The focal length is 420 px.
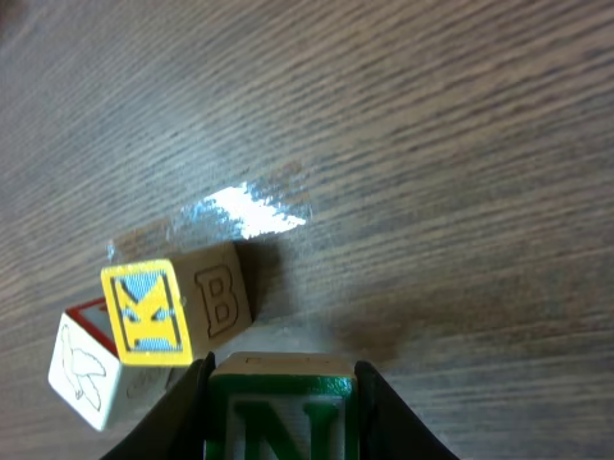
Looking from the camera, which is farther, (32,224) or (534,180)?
(32,224)

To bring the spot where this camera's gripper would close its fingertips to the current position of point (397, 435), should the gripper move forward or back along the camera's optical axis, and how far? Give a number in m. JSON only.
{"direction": "back", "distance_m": 0.032}

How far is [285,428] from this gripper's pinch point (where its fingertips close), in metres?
0.02

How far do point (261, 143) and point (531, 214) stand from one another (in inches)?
2.94

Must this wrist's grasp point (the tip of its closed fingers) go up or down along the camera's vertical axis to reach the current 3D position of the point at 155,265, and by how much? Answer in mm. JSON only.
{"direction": "up", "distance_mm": 25}

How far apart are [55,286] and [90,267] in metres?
0.03

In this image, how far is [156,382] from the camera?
146 mm

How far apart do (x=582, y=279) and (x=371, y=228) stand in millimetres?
50

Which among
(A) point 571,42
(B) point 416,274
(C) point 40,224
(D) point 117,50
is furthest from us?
(C) point 40,224

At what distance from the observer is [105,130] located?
0.15 m

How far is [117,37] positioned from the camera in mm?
144

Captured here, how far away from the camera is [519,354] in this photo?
104 mm

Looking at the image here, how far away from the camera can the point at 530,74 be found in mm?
95

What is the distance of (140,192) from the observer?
0.15 metres

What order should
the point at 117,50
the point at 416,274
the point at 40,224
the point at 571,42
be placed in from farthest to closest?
the point at 40,224 → the point at 117,50 → the point at 416,274 → the point at 571,42

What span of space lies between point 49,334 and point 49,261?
3.6 cm

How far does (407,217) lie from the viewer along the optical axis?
0.11m

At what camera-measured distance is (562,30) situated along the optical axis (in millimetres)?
92

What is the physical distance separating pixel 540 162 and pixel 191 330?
9.4 cm

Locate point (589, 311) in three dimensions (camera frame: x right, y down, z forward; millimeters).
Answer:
(64, 18, 97)

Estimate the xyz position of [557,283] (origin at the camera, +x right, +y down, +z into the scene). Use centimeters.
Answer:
(5.8, 1.2, 9.9)

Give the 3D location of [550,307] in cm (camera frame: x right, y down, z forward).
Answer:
(5.7, 1.8, 10.0)

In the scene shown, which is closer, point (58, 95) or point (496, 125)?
point (496, 125)

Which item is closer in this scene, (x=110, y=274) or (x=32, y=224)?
(x=110, y=274)

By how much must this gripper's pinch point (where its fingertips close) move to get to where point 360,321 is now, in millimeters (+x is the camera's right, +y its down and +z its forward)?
(20, -8, 25)

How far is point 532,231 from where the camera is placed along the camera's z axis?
0.10 metres

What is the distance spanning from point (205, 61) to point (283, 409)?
0.10 m
